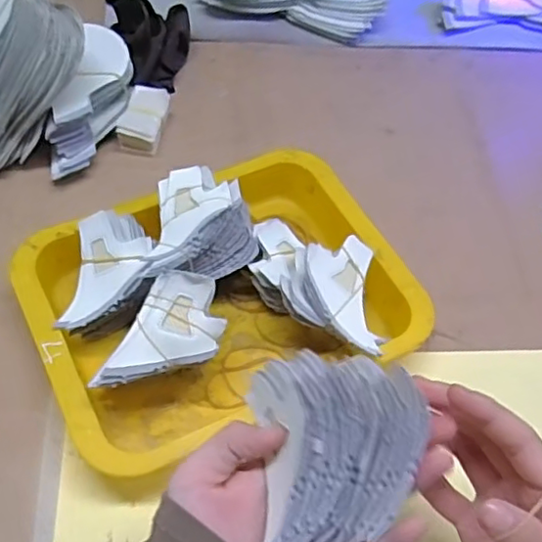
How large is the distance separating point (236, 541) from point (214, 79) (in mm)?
458

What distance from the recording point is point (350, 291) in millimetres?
429

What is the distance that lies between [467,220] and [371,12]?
10.17 inches

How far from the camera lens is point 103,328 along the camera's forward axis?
1.421 ft

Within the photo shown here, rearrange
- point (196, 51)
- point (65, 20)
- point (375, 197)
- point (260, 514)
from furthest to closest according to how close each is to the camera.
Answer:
point (196, 51), point (375, 197), point (65, 20), point (260, 514)

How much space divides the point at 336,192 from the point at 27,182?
250 mm

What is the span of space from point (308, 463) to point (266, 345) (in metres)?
0.180

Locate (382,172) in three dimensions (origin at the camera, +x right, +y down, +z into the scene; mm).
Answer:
(98, -87, 569)

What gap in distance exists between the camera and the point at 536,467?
0.939ft

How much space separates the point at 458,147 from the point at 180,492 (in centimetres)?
42.3

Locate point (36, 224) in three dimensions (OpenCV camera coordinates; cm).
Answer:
(-18.5, -3.6, 49.0)

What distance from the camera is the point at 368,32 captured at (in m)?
0.659

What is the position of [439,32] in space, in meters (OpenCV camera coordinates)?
(0.174, -0.245, 0.675)

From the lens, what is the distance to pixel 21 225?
1.600 ft

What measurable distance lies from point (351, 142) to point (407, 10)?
19.8cm

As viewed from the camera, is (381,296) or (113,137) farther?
(113,137)

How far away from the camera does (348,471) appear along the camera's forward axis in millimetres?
275

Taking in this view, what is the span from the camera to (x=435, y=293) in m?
0.508

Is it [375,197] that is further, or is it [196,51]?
[196,51]

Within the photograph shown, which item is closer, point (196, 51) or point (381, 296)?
point (381, 296)

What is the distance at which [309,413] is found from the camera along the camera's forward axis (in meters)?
0.271

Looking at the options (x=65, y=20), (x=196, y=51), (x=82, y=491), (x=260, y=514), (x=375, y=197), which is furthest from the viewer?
(x=196, y=51)

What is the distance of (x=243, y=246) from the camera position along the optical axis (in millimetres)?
448
